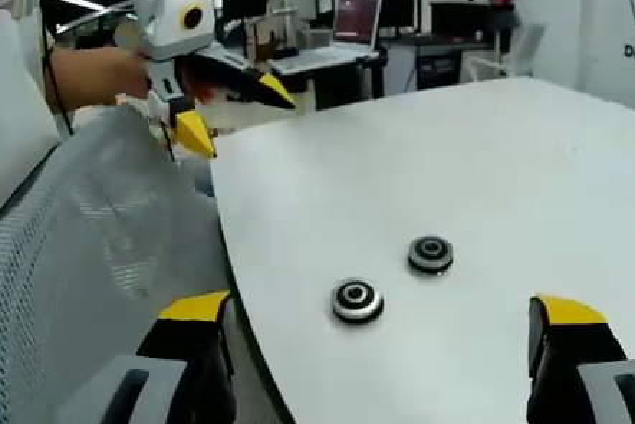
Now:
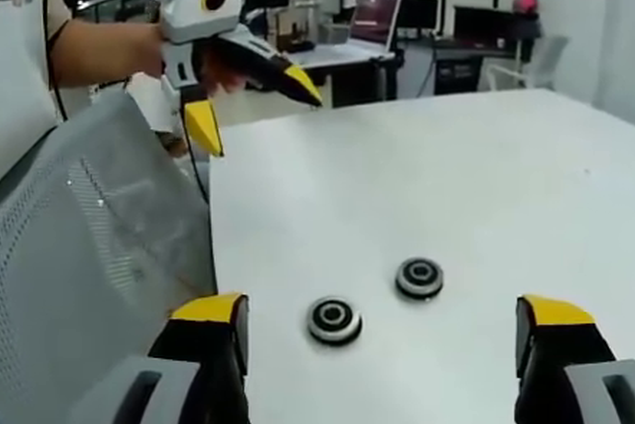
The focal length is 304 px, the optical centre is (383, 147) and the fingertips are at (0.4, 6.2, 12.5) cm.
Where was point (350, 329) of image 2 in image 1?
[372, 307]
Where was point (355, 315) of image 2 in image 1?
[376, 293]
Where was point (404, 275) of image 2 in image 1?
[416, 252]
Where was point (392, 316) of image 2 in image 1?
[409, 293]
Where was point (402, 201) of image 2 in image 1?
[403, 188]
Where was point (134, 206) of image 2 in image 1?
[143, 212]
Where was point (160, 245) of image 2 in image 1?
[172, 247]
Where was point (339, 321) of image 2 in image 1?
[362, 299]
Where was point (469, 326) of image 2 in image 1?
[481, 296]
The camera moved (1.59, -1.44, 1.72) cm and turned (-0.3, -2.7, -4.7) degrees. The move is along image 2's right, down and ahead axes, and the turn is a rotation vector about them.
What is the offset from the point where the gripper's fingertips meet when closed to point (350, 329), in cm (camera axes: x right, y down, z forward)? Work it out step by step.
Same point in image 1: (372, 307)
Lens distortion: too large to triangulate
Estimated depth ≈ 19.7 cm
Right of the camera ≈ -2.4 cm
Down from the camera ≈ 13.6 cm
From the fingertips = (right, down, depth) − fingertips = (-2.4, 13.6, 19.7) − (0.4, 6.2, 12.5) = (-2.8, 7.4, 7.2) cm
Between the fingers? no
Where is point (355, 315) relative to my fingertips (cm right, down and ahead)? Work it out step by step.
Same point in image 1: (376, 293)
Lens distortion: too large to triangulate
Estimated depth ≈ 21.0 cm
Right of the camera ≈ -2.1 cm
Down from the camera ≈ 13.0 cm
From the fingertips = (right, down, depth) − fingertips = (-2.1, 13.0, 21.0) − (0.4, 6.2, 12.5) = (-2.5, 6.8, 8.5) cm
Between the fingers? no
